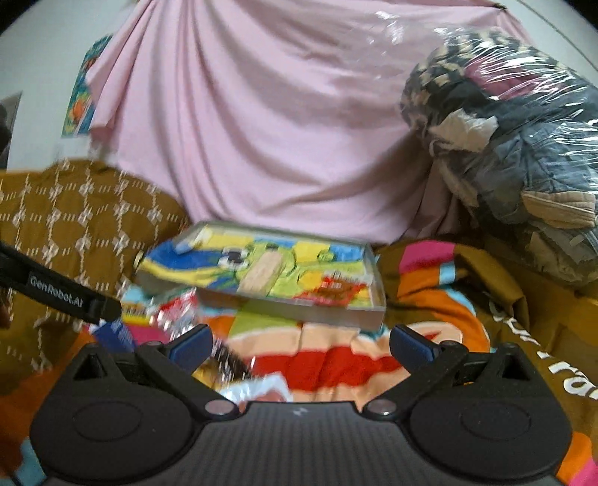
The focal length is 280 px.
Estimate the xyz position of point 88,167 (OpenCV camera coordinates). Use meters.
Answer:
(-0.459, -0.201, 0.445)

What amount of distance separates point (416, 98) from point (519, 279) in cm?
35.2

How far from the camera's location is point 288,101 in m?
0.555

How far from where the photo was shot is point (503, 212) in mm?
343

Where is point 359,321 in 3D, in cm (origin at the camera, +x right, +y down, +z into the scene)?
(7.3, 7.6, 33.8)

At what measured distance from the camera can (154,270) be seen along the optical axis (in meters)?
0.379

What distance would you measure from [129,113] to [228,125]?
274mm

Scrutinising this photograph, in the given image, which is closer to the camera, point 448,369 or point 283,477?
point 283,477

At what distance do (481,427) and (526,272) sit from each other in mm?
470

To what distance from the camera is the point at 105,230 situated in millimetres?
382

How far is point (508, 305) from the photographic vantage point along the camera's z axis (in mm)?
324

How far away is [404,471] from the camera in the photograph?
3.6cm

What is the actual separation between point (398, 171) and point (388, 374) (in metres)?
0.473

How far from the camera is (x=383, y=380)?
10.53 inches

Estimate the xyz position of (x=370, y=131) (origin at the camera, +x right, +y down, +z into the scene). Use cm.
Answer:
(16.0, -29.8, 58.2)

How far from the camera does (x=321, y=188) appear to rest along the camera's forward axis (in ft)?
1.867

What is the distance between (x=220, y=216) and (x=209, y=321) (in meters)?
0.303

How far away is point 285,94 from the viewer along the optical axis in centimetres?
54.9

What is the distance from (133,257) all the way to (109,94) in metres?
0.515

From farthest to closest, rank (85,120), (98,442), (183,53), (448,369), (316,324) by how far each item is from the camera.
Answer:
1. (85,120)
2. (183,53)
3. (316,324)
4. (448,369)
5. (98,442)

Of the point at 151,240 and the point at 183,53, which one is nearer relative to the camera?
the point at 151,240

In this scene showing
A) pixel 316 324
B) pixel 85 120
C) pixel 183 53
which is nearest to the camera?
pixel 316 324
